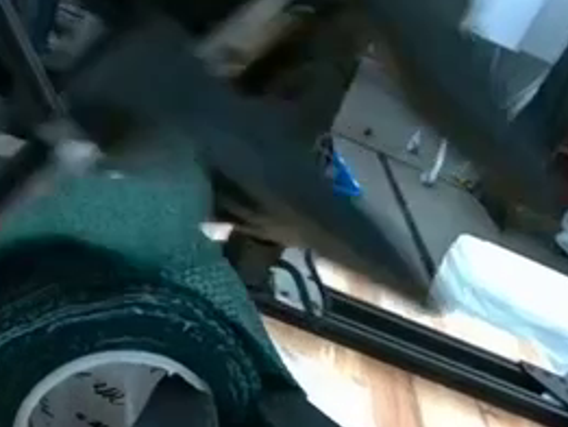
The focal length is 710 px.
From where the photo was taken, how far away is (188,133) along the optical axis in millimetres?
148

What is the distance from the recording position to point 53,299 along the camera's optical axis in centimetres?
9.9

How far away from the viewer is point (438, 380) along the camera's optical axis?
2.305 feet

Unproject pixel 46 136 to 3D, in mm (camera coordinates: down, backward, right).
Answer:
(-18, -160, -56)

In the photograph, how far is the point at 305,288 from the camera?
67.7 cm

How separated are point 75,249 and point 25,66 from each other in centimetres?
51.4

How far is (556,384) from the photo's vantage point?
76.6cm

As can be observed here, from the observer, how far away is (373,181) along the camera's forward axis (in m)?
4.154

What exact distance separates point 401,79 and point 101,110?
0.202 ft

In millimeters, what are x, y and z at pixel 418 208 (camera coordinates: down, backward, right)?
(-21, -3991, 702)

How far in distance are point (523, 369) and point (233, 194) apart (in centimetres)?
67.3

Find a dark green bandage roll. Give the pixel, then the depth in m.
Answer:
[94, 395], 0.098 m

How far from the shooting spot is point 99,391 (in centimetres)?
9.8

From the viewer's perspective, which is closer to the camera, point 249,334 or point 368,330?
point 249,334

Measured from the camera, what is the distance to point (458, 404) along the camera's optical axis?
683 mm

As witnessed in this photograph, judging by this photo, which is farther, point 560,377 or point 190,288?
point 560,377

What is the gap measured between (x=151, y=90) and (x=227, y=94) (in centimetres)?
1.6

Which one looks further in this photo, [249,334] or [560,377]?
[560,377]
